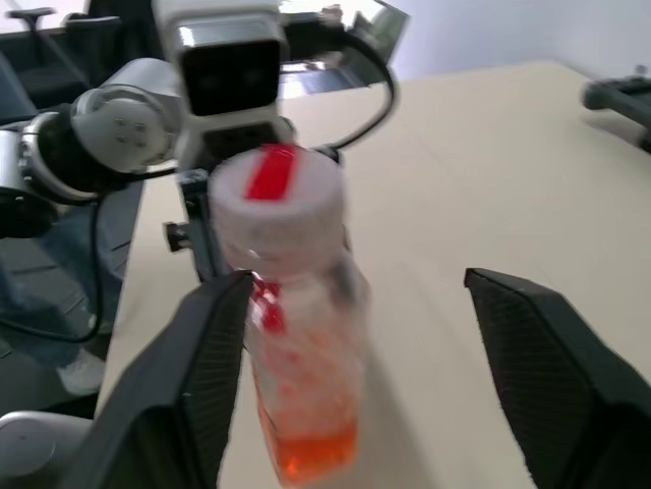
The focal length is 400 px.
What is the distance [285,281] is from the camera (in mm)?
123

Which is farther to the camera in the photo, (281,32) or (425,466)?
(425,466)

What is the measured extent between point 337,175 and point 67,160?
0.806ft

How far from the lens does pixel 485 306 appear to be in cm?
9.4

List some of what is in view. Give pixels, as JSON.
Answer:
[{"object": "bottle", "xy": [296, 337]}]

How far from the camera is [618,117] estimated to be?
1.839 feet

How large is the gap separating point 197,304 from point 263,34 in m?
0.118

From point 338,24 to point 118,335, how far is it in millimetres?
297

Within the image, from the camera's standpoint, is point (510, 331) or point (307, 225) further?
point (307, 225)

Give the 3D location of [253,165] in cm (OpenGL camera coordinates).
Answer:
(-2.1, 2.5, -12.2)

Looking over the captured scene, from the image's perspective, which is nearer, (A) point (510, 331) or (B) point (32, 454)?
(A) point (510, 331)

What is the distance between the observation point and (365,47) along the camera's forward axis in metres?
0.187

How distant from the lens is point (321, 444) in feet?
0.561

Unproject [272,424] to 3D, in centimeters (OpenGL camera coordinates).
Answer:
(-2.1, -7.2, -16.2)

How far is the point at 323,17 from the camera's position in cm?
17.6

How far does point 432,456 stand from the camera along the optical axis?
0.250 m

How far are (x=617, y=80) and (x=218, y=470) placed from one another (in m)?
0.670

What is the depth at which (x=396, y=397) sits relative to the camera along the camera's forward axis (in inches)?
11.10
